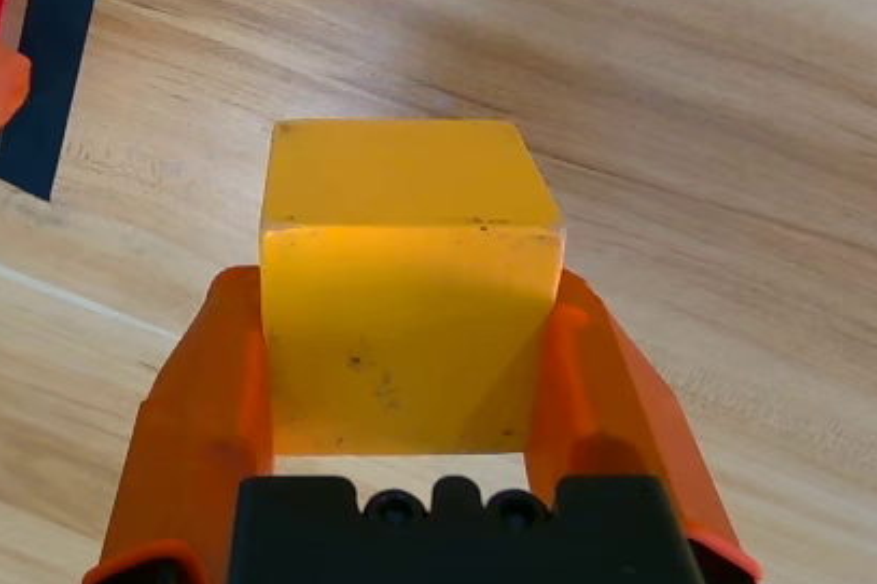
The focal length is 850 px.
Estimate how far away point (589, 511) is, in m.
0.08
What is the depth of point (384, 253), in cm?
12.1
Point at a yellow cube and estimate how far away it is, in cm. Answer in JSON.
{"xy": [410, 233], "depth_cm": 11.9}
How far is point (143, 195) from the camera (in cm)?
26.0
